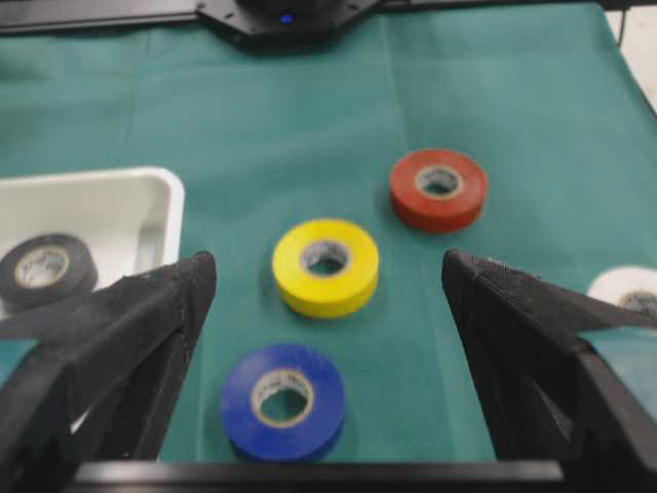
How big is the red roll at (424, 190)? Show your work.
Real size ~ 7.2 cm
Edge pixels: (391, 190), (487, 190)
Size in the image = 487 - 391 = 96 px
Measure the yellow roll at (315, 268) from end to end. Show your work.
Real size ~ 7.3 cm
Edge pixels: (272, 268), (378, 268)
Size in the image = 378 - 272 = 106 px
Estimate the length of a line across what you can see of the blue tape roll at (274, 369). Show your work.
Real size ~ 7.4 cm
Edge pixels: (220, 403), (344, 403)
Size in the image = 344 - 220 = 124 px
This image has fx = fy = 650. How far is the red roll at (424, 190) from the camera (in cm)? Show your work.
Distance = focal length * real size / size in the image = 650 * 7.2 / 96 = 48.8 cm
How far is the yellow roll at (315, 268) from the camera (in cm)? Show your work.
Distance = focal length * real size / size in the image = 650 * 7.3 / 106 = 44.8 cm
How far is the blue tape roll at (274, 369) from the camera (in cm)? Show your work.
Distance = focal length * real size / size in the image = 650 * 7.4 / 124 = 38.8 cm
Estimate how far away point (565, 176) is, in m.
0.531
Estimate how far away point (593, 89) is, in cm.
60.6
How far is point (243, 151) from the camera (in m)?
0.568
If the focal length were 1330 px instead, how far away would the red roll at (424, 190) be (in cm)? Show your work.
Distance = focal length * real size / size in the image = 1330 * 7.2 / 96 = 99.8 cm
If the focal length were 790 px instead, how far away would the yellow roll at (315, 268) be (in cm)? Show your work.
Distance = focal length * real size / size in the image = 790 * 7.3 / 106 = 54.4 cm
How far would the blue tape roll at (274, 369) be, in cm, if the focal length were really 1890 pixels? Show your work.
Distance = focal length * real size / size in the image = 1890 * 7.4 / 124 = 112.8 cm
